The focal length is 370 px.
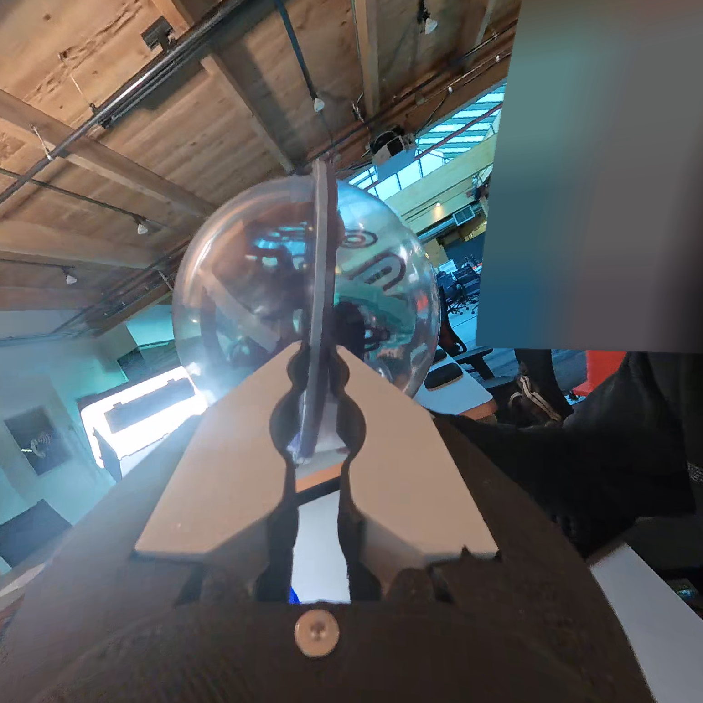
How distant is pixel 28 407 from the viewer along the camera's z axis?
4343mm

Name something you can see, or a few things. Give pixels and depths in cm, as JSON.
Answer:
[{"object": "maze ball", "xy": [261, 285], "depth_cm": 15.4}]

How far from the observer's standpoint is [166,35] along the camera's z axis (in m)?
2.38

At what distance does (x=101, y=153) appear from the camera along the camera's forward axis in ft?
10.29

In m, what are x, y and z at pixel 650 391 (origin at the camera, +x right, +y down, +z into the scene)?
(0.304, 0.048, 0.405)

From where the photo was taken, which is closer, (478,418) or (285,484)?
(285,484)

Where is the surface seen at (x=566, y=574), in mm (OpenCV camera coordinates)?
(36, 38, 62)

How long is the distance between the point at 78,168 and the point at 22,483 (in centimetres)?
359.1

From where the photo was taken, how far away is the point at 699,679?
29.4 centimetres

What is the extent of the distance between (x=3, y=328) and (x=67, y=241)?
1878 mm

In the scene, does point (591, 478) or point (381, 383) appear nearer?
point (381, 383)

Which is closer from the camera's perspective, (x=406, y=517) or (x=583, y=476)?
(x=406, y=517)

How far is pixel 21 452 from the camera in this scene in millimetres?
4045

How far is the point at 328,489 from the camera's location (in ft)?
3.20

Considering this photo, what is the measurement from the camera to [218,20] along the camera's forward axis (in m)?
2.28

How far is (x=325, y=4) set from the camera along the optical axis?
3250mm

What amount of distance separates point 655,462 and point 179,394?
2.237 feet

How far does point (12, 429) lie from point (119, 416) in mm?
5230
